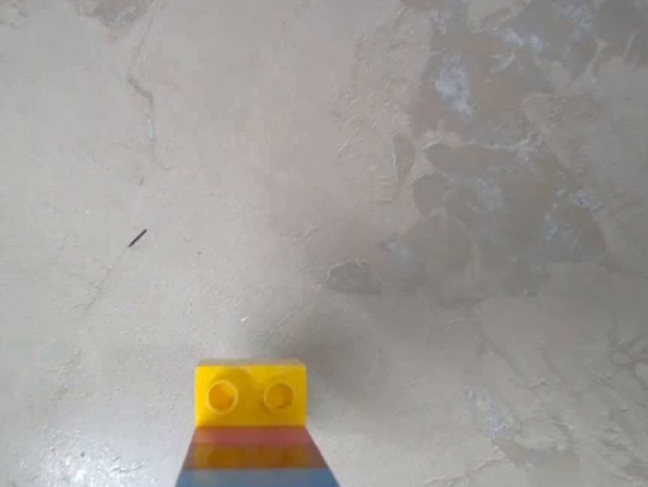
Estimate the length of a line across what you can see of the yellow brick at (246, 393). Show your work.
Physical span ≈ 3.2 cm
Edges: (196, 393), (305, 393)
Span in the image = 305 - 196 = 109 px
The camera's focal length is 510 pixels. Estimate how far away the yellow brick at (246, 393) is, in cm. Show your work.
Depth = focal length · physical span / span in the image = 510 · 3.2 / 109 = 15.0 cm
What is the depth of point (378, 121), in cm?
23.3
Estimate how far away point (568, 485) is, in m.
0.21
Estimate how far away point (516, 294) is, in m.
0.22
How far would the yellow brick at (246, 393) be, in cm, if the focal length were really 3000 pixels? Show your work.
Depth = focal length · physical span / span in the image = 3000 · 3.2 / 109 = 88.1 cm
